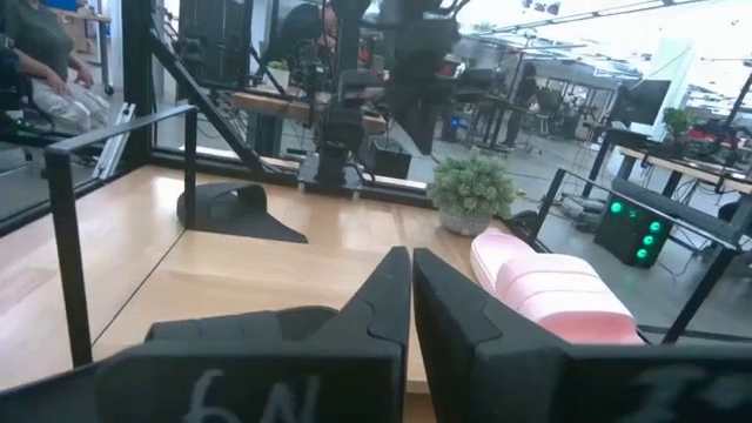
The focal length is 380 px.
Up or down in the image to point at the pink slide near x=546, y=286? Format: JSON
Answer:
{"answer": "down"}
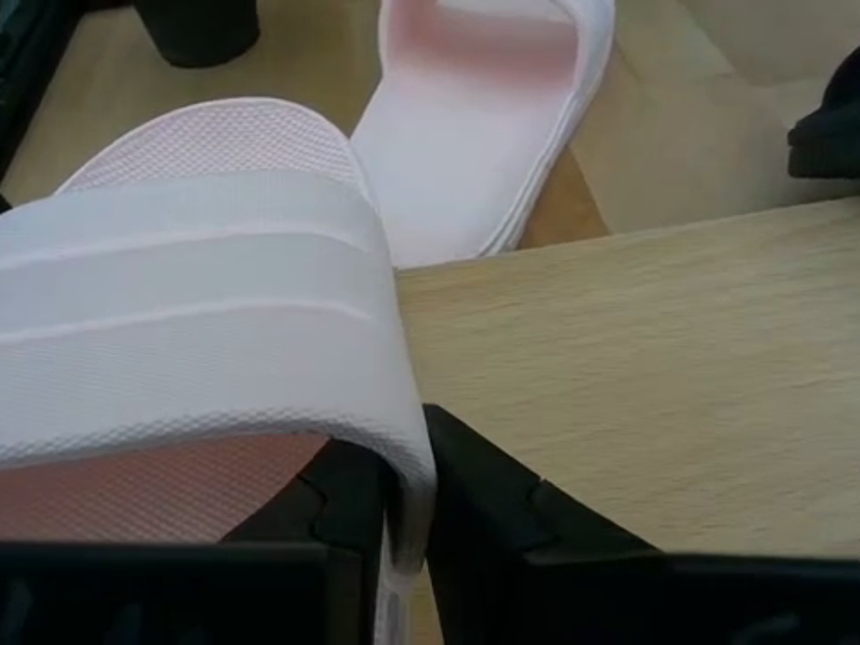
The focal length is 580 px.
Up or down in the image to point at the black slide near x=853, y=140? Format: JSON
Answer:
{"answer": "up"}
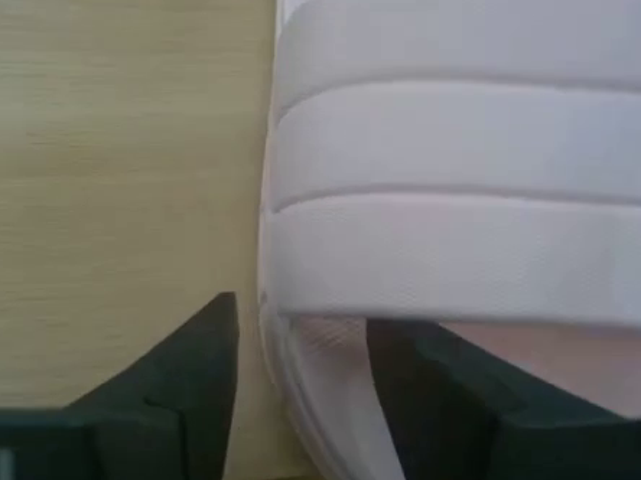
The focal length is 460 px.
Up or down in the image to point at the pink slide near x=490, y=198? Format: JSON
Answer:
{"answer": "up"}
